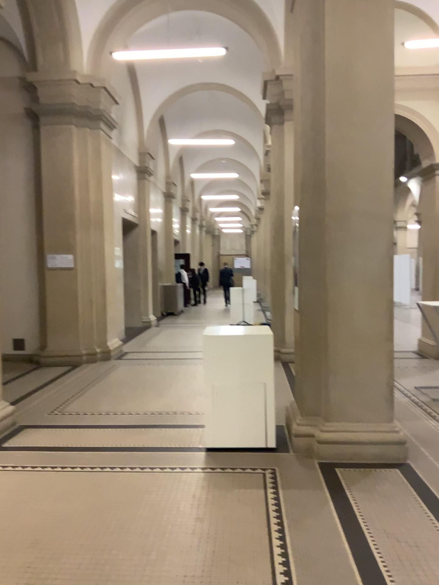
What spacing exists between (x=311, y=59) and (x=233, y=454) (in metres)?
3.30

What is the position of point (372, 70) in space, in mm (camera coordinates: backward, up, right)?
(-3848, 1712, 1225)

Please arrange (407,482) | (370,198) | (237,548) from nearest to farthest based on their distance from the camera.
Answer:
(237,548) → (407,482) → (370,198)

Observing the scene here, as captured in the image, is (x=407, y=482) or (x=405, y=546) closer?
(x=405, y=546)

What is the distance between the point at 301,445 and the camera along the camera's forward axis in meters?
4.02

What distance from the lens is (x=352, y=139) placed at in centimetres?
386

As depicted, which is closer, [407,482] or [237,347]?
[407,482]

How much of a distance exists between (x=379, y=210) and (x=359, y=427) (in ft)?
5.82

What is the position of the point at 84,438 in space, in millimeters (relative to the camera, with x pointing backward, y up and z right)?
(-4285, -1352, -1186)

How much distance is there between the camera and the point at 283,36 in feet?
13.6

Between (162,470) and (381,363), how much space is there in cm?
195

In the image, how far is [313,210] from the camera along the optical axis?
156 inches

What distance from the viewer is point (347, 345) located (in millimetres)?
3957

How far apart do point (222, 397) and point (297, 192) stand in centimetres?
187

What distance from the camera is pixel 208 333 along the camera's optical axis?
4.22m

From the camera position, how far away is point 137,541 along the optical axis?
273 cm

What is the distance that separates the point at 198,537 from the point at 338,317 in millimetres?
1997

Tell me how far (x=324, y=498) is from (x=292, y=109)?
306 centimetres

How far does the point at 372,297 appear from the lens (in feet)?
12.9

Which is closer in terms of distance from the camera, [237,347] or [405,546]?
[405,546]

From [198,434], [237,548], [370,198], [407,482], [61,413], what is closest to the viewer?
[237,548]

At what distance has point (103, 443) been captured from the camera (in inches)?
165

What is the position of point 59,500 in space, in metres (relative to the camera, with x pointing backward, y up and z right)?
(-3.21, -1.42, -1.05)
